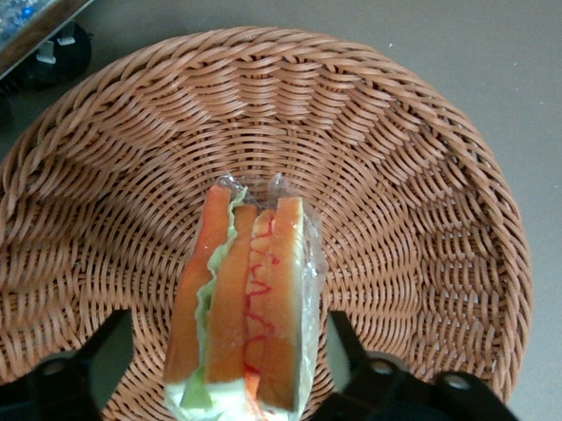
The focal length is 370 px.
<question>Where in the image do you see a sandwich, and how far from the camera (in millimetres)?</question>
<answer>(243, 303), 133 mm</answer>
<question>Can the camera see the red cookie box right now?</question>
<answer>Nope</answer>
